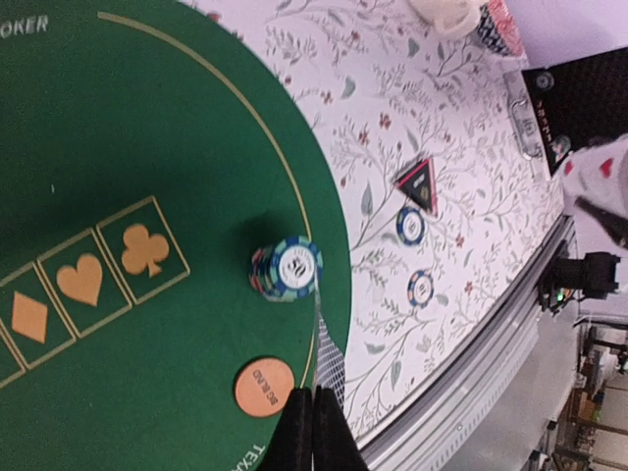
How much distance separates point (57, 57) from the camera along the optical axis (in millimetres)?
157

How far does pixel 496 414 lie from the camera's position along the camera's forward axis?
438 millimetres

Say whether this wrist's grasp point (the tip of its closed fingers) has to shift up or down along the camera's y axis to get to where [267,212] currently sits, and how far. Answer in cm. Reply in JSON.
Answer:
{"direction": "up", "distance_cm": 6.6}

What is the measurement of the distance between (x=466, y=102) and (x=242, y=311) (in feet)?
1.248

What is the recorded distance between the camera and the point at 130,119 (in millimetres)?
189

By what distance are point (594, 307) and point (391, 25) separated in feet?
2.851

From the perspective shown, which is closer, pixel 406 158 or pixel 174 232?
pixel 174 232

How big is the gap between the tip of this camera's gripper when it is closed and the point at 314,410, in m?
0.009

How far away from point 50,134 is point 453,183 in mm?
389

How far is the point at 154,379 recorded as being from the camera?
0.193m

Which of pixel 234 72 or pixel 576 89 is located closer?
pixel 234 72

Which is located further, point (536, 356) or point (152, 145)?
point (536, 356)

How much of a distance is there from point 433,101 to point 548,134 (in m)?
0.366

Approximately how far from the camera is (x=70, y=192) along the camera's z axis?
16.8 cm

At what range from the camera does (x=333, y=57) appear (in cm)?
27.7

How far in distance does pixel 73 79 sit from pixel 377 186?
261 millimetres

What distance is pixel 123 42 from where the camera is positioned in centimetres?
18.2

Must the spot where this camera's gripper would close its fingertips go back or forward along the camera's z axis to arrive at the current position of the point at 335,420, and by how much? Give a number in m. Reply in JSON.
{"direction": "back", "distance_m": 0.022}

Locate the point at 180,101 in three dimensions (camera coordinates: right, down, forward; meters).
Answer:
(-0.090, -0.089, 0.206)

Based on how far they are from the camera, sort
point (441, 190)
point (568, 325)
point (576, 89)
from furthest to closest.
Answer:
point (568, 325), point (576, 89), point (441, 190)

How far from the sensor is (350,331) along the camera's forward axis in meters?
0.280

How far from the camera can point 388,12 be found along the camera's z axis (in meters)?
0.321

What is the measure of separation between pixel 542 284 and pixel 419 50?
0.462 m

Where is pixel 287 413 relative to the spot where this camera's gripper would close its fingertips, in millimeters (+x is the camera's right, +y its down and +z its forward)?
(-7, -6, -18)

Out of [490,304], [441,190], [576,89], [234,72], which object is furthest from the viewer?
[576,89]

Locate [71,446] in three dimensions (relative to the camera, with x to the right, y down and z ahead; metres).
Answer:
(-0.165, 0.148, 0.155)

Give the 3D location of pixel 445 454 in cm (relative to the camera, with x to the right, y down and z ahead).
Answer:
(18.5, 30.8, 36.5)
